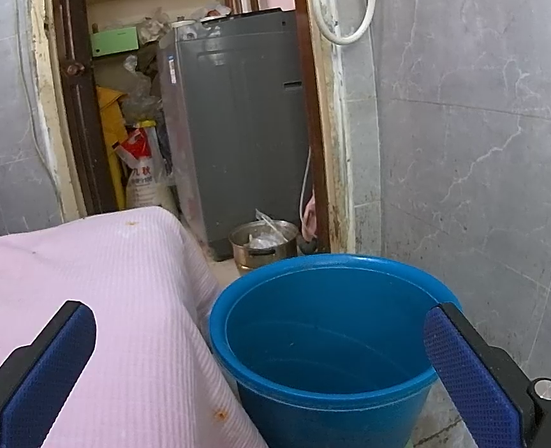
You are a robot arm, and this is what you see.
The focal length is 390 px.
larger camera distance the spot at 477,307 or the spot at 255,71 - The spot at 255,71.
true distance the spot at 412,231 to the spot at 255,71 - 0.74 m.
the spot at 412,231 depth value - 0.99 m.
